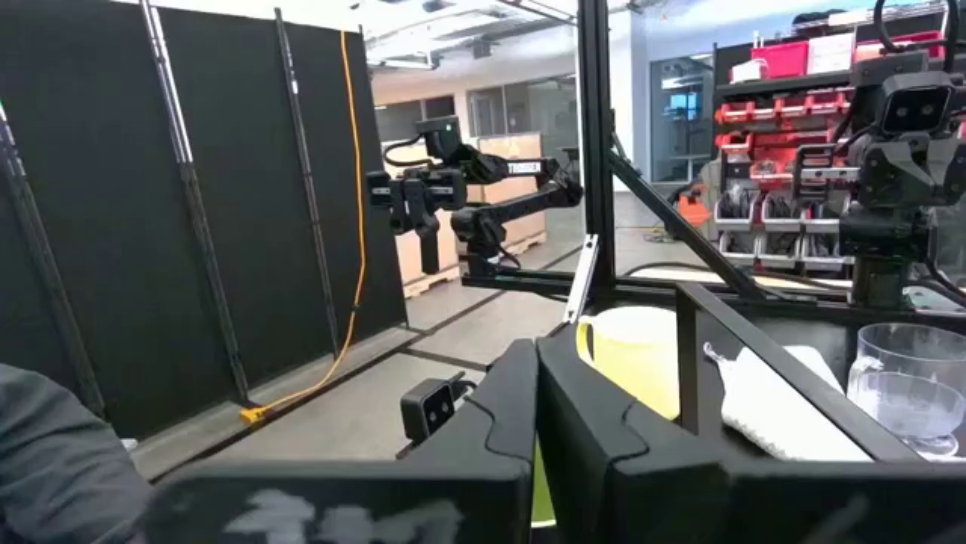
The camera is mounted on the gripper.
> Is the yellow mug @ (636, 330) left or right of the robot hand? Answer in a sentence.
Horizontally, the yellow mug @ (636, 330) is offset from the gripper to the right.
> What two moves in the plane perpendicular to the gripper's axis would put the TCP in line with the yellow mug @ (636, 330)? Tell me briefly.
Move the gripper 12.4 centimeters right and 14.3 centimeters down.
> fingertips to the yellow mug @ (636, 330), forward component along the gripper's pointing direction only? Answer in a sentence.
Counting only the direction the gripper points, the yellow mug @ (636, 330) is ahead of the jaw tips by 29.4 centimeters.
